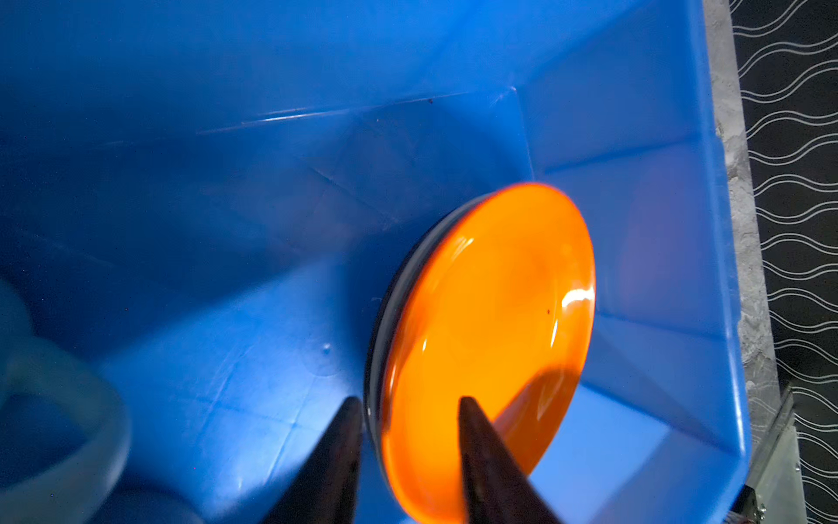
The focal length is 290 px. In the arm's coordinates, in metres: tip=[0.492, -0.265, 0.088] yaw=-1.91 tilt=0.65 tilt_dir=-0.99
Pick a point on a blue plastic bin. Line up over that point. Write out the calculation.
Blue plastic bin: pixel (237, 149)
Spot straight below the gripper: (398, 402)
Offset right in the image ≈ -0.056 m
Offset up in the image ≈ 0.093 m
Image right, in the arm's axes = (cos(yaw), sin(yaw)) = (cos(-1.91), sin(-1.91)) = (-0.333, -0.943)
Image up, in the arm's axes = (-sin(yaw), cos(yaw)) = (0.943, -0.333)
Move = offset right · image right + offset up · image up = -0.056 · (-0.333, -0.943) + 0.093 · (0.943, -0.333) = (0.106, 0.022) m
Goal = tip + move = (0.492, -0.265) + (0.106, 0.022) = (0.598, -0.243) m
Length of the move = √(0.106² + 0.022²) = 0.108 m
Already lined up (within 0.02 m)? 0.108 ≥ 0.02, so no
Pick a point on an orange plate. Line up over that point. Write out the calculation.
Orange plate: pixel (493, 332)
Spot straight below the gripper: (398, 402)
Offset right in the image ≈ 0.064 m
Offset up in the image ≈ 0.011 m
Image right, in the arm's axes = (cos(yaw), sin(yaw)) = (cos(-1.91), sin(-1.91)) = (-0.333, -0.943)
Image up, in the arm's axes = (-sin(yaw), cos(yaw)) = (0.943, -0.333)
Move = offset right · image right + offset up · image up = 0.064 · (-0.333, -0.943) + 0.011 · (0.943, -0.333) = (-0.011, -0.064) m
Goal = tip + move = (0.492, -0.265) + (-0.011, -0.064) = (0.481, -0.329) m
Length of the move = √((-0.011)² + (-0.064)²) = 0.065 m
Already lined up (within 0.02 m)? 0.065 ≥ 0.02, so no
